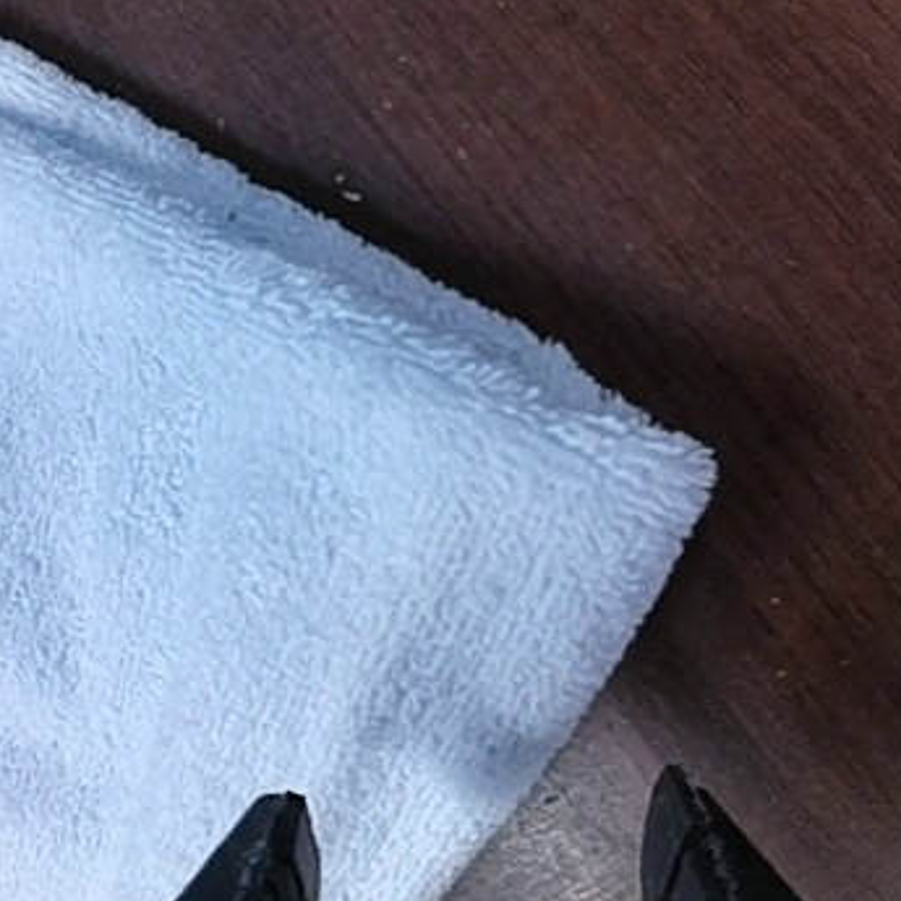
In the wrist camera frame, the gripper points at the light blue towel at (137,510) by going up.
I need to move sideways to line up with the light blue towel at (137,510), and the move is 2.1 inches to the left.
